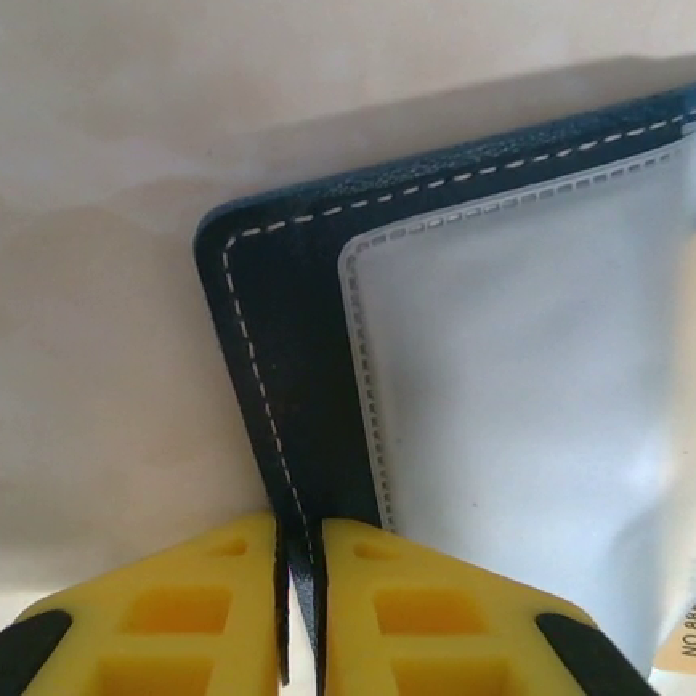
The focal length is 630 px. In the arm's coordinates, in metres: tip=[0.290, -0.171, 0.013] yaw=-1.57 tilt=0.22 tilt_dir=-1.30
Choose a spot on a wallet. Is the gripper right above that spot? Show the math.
Wallet: at (446, 323)
Going straight down, the gripper lands at: (304, 546)
Error right in the picture ≈ 0.019 m
Error up in the picture ≈ 0.036 m
Picture right, in the arm's axes = (cos(yaw), sin(yaw)) = (cos(-1.57), sin(-1.57)) = (0.001, -1.000)
Picture up, in the arm's axes = (-sin(yaw), cos(yaw)) = (1.000, 0.001)
Move = error right · picture right + error up · picture up = 0.019 · (0.001, -1.000) + 0.036 · (1.000, 0.001) = (0.036, -0.019) m
New position = tip + move = (0.290, -0.171) + (0.036, -0.019) = (0.326, -0.190) m
Distance to move = √(0.036² + (-0.019)²) = 0.041 m
Lined up (within 0.02 m)? 0.041 ≥ 0.02, so no
